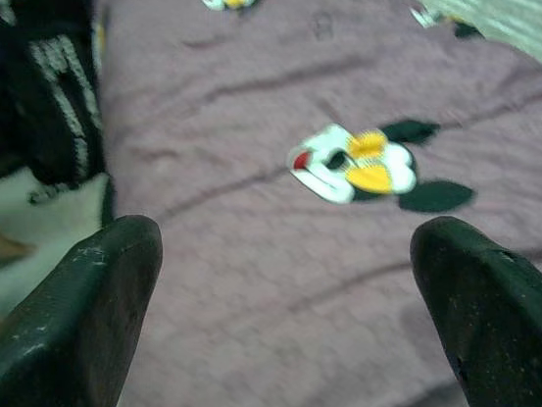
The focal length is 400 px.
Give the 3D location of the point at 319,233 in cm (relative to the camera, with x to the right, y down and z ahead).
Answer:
(3.2, 2.0, 26.6)

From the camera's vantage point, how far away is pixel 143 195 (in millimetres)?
346

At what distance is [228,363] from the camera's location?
205 millimetres

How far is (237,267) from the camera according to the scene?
0.830 ft

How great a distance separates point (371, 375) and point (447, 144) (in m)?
0.21

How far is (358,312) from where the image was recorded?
21.7 centimetres

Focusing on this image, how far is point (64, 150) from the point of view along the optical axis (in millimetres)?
921

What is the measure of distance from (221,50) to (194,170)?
242 mm

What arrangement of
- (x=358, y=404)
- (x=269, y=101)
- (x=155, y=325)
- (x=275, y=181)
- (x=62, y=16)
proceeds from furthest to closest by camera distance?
(x=62, y=16) → (x=269, y=101) → (x=275, y=181) → (x=155, y=325) → (x=358, y=404)

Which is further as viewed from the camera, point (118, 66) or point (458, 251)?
point (118, 66)

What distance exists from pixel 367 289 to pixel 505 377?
164mm

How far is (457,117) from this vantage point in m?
0.35

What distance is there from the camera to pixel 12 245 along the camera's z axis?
79.8cm

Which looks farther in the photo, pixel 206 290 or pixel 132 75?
pixel 132 75

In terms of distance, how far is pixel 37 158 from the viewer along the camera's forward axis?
93.2cm

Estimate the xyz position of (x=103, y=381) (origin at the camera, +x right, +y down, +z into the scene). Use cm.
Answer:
(-2.9, 3.1, 6.8)

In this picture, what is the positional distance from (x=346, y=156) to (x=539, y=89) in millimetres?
197

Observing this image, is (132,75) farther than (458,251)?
Yes

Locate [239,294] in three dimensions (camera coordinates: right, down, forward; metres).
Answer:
(-0.019, 0.055, 0.236)

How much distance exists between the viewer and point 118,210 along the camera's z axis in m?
0.37

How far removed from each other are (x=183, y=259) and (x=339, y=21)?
0.41m

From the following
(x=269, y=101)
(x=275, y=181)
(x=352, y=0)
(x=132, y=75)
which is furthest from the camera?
(x=352, y=0)

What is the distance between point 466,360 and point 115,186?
375 mm
